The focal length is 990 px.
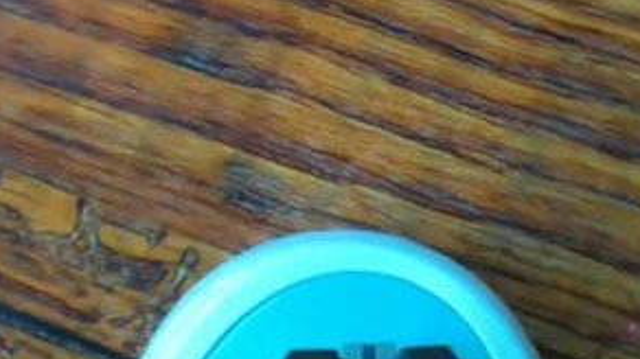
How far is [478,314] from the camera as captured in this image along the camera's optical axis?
27.9 centimetres

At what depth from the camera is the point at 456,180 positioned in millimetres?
429

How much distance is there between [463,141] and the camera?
0.43m

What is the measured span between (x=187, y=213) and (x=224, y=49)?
0.240ft

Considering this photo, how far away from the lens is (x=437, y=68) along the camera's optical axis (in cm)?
42.6

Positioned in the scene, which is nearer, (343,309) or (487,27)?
(343,309)

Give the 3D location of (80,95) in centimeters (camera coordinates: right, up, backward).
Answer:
(-10.4, 3.7, -43.8)

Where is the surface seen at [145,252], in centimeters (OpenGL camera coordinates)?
(-7.5, -3.1, -44.1)

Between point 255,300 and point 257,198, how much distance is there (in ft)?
0.49

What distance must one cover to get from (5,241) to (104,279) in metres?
0.05

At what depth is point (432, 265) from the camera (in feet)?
0.94

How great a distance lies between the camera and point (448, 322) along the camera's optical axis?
28.1 centimetres

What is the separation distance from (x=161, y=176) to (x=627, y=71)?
208 millimetres

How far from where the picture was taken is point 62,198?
44.2cm

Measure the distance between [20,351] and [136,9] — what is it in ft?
0.51

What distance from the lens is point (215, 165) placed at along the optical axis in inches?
17.17

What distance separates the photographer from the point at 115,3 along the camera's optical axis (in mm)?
434

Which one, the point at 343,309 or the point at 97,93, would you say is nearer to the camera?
the point at 343,309

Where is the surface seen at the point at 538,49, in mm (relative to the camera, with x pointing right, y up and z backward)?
(95, 57, -423)

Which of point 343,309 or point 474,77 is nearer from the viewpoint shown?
point 343,309

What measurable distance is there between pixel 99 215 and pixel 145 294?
4.0 centimetres
